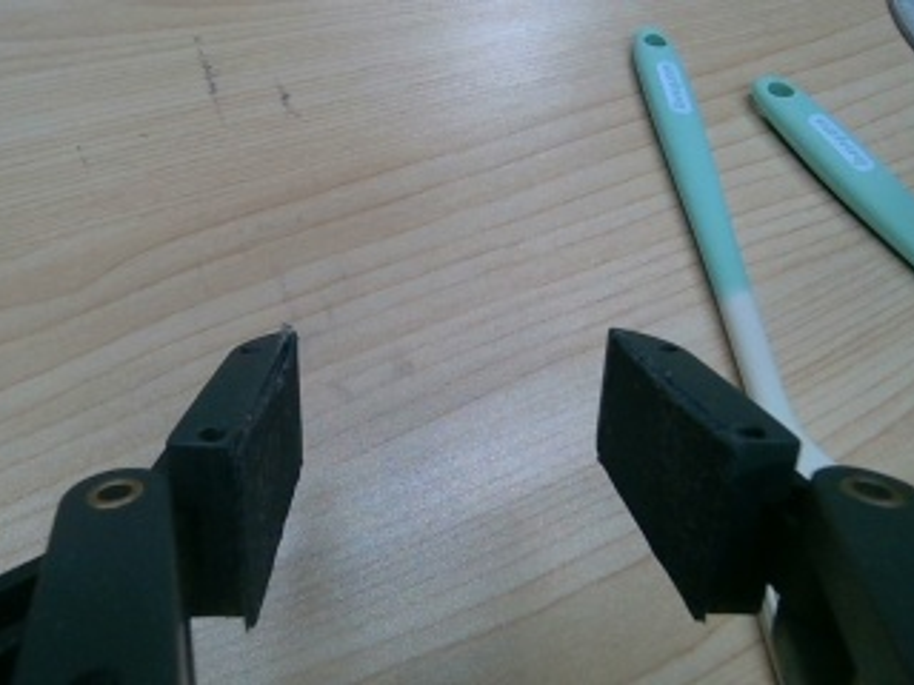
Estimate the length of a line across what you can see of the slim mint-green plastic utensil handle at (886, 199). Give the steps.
True size ~ 1.5 cm
Edge pixels: (864, 221), (901, 185)
Size in the image = sqrt((901 - 864)**2 + (221 - 185)**2) = 52 px
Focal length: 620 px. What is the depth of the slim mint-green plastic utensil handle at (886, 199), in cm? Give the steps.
Distance from the camera = focal length * true size / size in the image = 620 * 1.5 / 52 = 17.9 cm
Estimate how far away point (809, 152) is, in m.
0.185
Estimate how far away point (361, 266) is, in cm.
16.7
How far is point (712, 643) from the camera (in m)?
0.126
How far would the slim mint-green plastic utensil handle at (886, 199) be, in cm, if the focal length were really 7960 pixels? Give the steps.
Distance from the camera = focal length * true size / size in the image = 7960 * 1.5 / 52 = 229.6 cm
